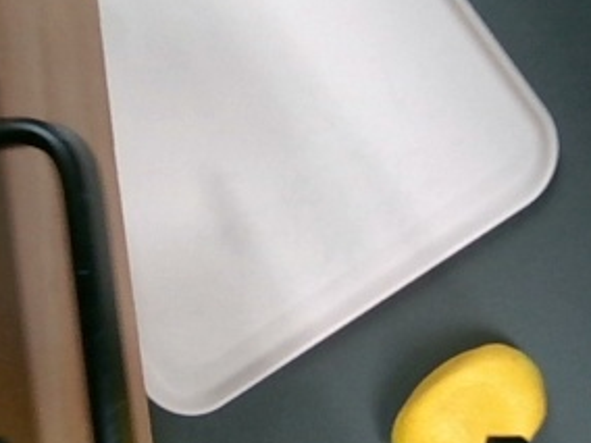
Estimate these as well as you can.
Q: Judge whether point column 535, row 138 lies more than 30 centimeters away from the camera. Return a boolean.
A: true
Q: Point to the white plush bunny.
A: not found
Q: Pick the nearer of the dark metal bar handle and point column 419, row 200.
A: dark metal bar handle
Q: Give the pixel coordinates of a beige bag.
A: not in frame
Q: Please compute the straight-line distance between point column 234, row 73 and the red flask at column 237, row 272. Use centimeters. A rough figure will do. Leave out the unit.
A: not in this picture
